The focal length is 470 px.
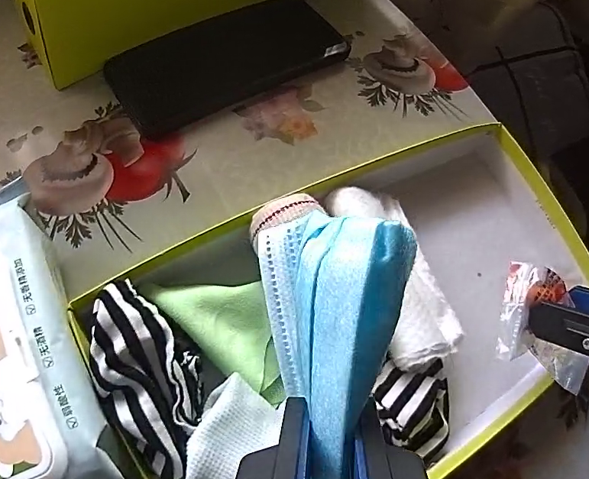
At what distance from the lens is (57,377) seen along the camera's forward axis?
155 mm

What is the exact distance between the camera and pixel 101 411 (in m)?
0.17

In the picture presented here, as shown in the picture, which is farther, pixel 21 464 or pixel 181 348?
pixel 181 348

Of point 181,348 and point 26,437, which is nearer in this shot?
point 26,437

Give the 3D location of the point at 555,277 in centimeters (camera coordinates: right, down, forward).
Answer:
(13.3, 1.7, 21.3)

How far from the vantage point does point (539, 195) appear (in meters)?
0.28

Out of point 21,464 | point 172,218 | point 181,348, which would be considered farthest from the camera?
point 172,218

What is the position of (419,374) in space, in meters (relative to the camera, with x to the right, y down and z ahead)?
(0.061, 0.066, 0.218)

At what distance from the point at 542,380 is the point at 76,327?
0.781 feet

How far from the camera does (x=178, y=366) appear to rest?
0.19 metres

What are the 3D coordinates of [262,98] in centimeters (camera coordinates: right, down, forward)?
(-2.2, -9.3, 30.2)

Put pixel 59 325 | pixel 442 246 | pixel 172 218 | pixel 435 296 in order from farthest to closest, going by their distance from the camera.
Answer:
pixel 442 246 > pixel 172 218 > pixel 435 296 > pixel 59 325

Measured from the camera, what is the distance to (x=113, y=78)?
0.914 ft

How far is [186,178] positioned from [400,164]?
0.410 ft

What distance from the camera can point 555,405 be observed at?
25.3 centimetres

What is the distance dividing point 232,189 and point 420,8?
280 millimetres

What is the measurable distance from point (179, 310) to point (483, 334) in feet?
0.57

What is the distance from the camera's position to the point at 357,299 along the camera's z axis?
0.316ft

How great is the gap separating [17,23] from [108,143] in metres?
0.16

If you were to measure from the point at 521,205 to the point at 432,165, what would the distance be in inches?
2.77

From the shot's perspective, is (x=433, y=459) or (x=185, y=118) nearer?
(x=433, y=459)

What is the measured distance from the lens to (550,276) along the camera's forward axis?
211 mm

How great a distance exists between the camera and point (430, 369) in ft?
0.73
